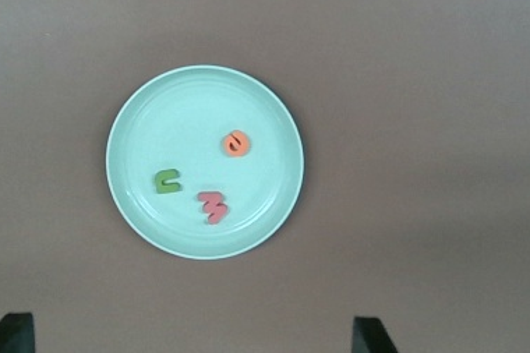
Calculate the end-effector-frame translation, excluding approach, that aligns the gripper with the mint-green plate at pixel (172, 126).
[A] left: 49 mm; up: 19 mm
[B] right: 49 mm; up: 19 mm
[A]
Determine if the end effector, advanced 200 mm along its pointing direction, would still be short of the mint-green plate at pixel (172, 126).
[A] Yes
[B] No
[A]
